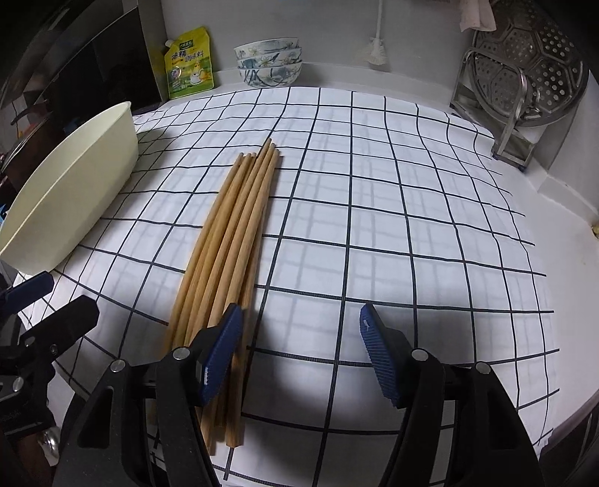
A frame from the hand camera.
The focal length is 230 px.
<question>Depth reading at the spot at (x=249, y=273)? No need to be exact. Write numbers in words.</question>
<answer>One hundred forty-four millimetres.</answer>
<question>Depth reading at the spot at (x=349, y=107)? No need to be exact. Write numbers in words.</question>
<answer>Two hundred seventy millimetres.</answer>
<question>Depth reading at the spot at (x=131, y=316)? No need to be exact. Write numbers in words.</question>
<answer>One hundred twenty-eight millimetres.</answer>
